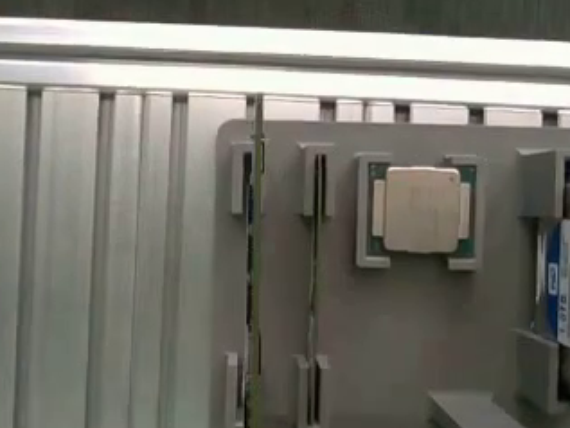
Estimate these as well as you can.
the spot at pixel x=306, y=416 range from camera	36 cm
range to the square silver processor seen at x=421, y=211	37 cm
the spot at pixel x=383, y=45 observed depth	39 cm
the spot at pixel x=105, y=380 camera distance	38 cm
